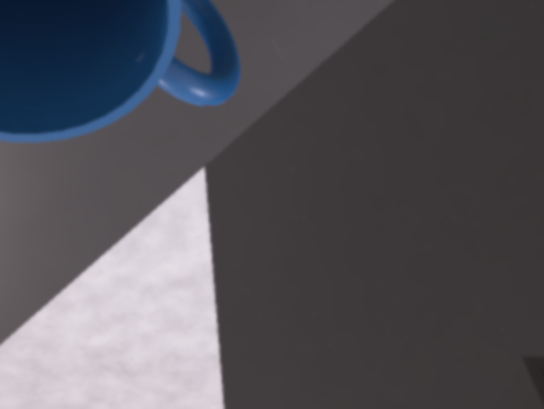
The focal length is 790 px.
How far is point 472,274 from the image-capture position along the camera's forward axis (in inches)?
26.22

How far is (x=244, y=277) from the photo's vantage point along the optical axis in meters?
0.897

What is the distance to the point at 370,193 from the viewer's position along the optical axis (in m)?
0.804

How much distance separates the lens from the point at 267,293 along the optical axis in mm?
854

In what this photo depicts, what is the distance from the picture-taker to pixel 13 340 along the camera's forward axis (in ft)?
5.381

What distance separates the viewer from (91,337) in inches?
65.46

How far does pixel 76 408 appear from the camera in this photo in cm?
184.3
